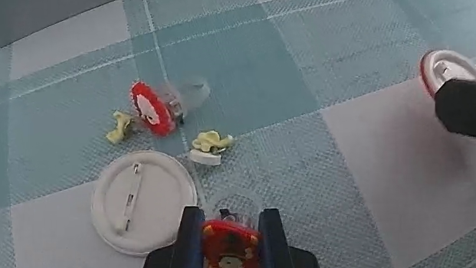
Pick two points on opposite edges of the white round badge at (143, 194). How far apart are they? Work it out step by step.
True size ≈ 4.2 cm
Endpoints: (111, 248), (168, 155)
Apparent size = √((168 - 111)² + (248 - 155)²) = 109 px
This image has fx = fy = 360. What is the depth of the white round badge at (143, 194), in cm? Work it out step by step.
Depth = focal length · true size / apparent size = 360 · 4.2 / 109 = 13.9 cm
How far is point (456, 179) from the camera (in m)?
0.132
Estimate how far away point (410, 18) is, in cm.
17.6
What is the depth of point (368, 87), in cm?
15.6
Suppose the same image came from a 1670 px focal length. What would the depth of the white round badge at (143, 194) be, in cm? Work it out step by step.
Depth = focal length · true size / apparent size = 1670 · 4.2 / 109 = 64.3 cm
